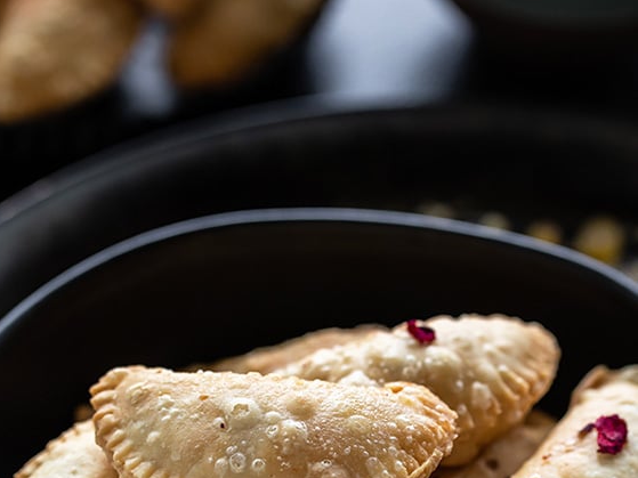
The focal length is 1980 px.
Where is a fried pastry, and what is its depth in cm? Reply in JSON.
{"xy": [269, 447], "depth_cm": 51.8}
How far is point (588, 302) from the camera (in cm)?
62.3
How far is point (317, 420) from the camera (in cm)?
52.2
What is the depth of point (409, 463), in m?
0.523
